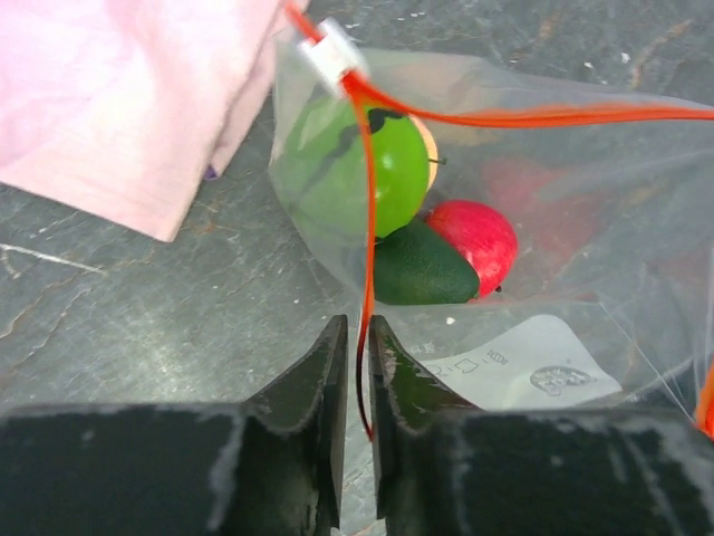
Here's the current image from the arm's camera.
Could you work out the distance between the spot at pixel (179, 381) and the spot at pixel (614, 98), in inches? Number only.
18.7
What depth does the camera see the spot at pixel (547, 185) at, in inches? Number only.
16.1
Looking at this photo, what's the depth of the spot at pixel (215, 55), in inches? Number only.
11.9
